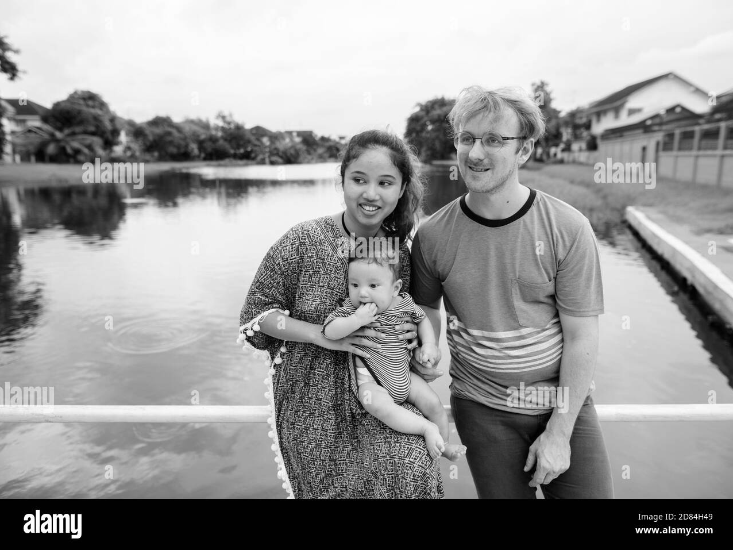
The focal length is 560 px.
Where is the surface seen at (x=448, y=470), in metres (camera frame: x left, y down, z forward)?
(-0.95, 2.25, 6.37)

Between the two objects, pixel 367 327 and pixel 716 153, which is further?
pixel 716 153

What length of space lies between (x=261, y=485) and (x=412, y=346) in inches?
203

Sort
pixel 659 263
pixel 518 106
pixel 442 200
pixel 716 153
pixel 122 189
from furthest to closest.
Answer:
pixel 122 189 → pixel 442 200 → pixel 716 153 → pixel 659 263 → pixel 518 106

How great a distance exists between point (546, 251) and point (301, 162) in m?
60.9

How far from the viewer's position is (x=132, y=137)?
6834cm

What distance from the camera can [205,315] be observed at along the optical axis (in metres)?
13.4

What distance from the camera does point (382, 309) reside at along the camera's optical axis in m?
1.75

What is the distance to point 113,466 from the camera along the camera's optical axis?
6967 mm

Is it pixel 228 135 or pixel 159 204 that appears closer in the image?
pixel 159 204

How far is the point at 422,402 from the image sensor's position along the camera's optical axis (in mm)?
1778

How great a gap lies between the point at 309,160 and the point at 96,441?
1290 inches

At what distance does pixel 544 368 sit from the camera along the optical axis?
5.80 ft

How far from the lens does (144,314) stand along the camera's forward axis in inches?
542

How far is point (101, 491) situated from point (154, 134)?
7123 cm

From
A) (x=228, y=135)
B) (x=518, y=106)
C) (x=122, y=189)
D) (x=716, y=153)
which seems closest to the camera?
(x=518, y=106)

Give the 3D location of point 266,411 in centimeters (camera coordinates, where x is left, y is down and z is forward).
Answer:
(34, 47, 190)

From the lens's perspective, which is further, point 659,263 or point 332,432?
point 659,263

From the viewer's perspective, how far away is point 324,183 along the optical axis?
60328 mm

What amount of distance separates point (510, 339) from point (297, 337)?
68 centimetres

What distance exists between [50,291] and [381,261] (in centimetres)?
1599

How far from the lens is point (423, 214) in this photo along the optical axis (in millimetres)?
1918

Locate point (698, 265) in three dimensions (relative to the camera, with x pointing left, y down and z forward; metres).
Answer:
(-5.56, -0.16, 9.29)
